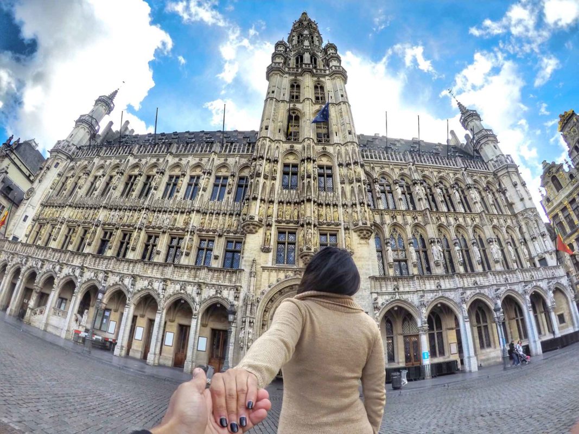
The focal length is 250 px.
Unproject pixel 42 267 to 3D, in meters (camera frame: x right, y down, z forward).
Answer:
(-18.46, 3.78, 18.55)

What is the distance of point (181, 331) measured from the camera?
15.7 m

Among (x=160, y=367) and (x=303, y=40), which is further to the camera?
(x=303, y=40)

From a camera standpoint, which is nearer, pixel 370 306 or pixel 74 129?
pixel 370 306

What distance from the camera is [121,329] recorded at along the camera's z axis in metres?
14.8

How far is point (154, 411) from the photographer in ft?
20.8

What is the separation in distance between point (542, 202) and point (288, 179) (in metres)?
32.6

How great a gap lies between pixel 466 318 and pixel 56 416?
1905cm

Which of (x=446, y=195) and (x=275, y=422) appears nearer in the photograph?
(x=275, y=422)

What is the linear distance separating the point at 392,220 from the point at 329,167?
6464mm

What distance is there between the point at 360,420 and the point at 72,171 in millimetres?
31095

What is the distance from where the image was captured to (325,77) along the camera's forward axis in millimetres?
24750

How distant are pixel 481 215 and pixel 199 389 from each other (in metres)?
25.7

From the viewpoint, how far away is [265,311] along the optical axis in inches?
558

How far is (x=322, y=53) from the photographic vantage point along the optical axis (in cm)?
2852

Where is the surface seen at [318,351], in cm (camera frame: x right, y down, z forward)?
(20, 92, 169)

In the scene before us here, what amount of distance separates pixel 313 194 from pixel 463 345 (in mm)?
13059

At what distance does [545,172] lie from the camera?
29344mm

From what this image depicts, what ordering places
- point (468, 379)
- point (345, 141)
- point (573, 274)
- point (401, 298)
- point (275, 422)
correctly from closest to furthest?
1. point (275, 422)
2. point (468, 379)
3. point (401, 298)
4. point (345, 141)
5. point (573, 274)

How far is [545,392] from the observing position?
749 centimetres

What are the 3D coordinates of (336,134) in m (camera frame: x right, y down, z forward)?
(3.94, -6.98, 20.98)

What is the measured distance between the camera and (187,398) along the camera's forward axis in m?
0.93

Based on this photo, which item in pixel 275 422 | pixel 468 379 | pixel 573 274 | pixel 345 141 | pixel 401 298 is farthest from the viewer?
pixel 573 274
